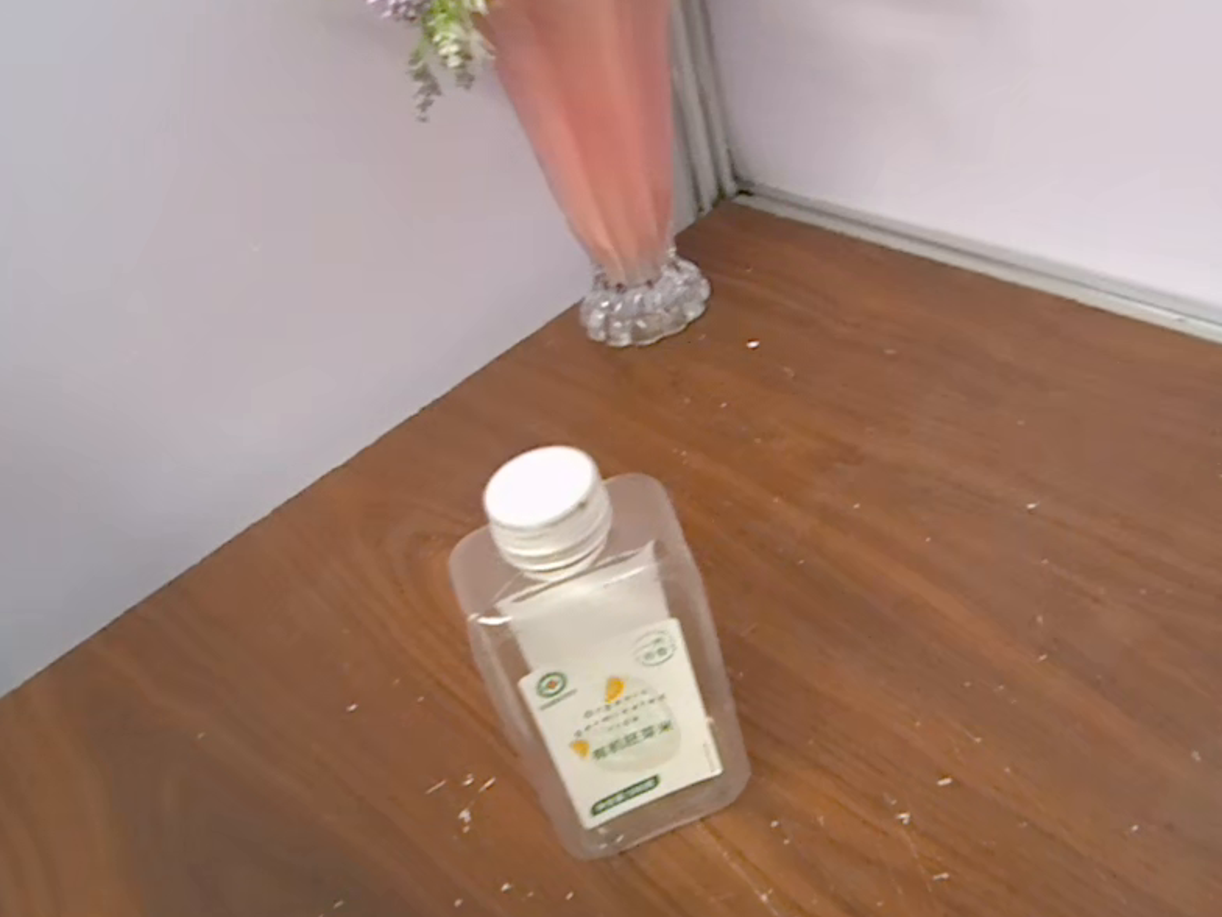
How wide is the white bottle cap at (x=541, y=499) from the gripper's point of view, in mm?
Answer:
Approx. 40 mm
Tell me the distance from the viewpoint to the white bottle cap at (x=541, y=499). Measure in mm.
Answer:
Approx. 347 mm
